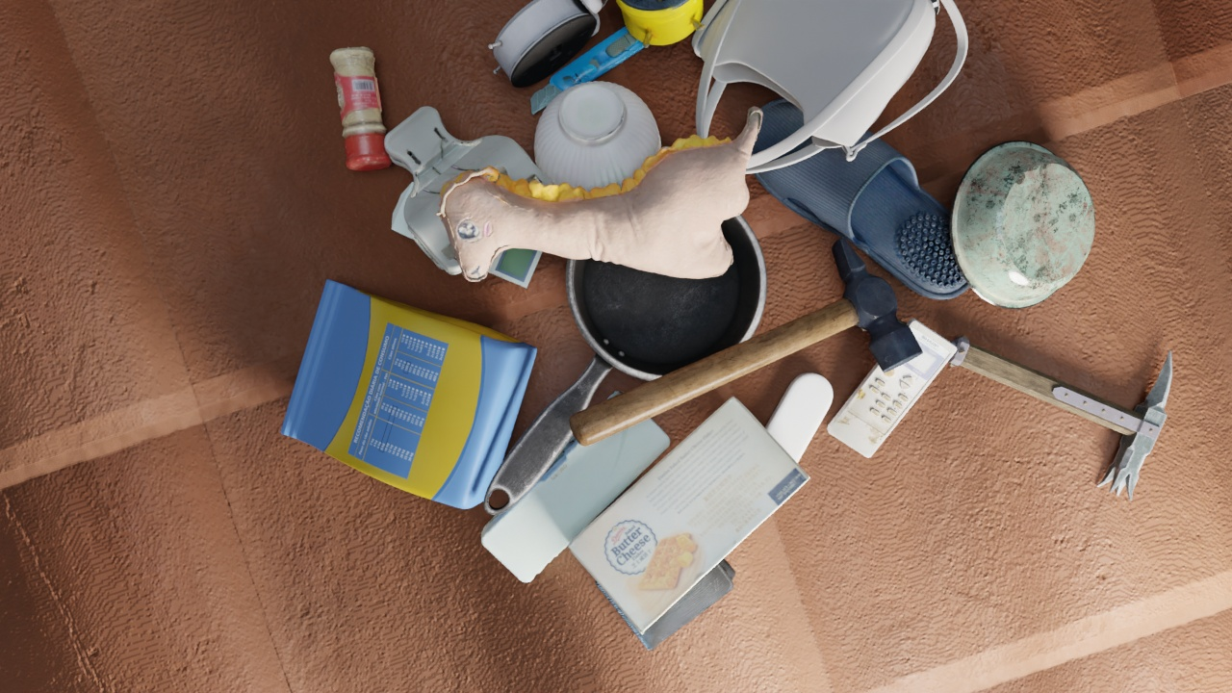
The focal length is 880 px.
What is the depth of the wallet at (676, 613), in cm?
86.0
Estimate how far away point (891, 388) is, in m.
0.84
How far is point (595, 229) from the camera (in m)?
0.72
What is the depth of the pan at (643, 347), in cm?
80.5
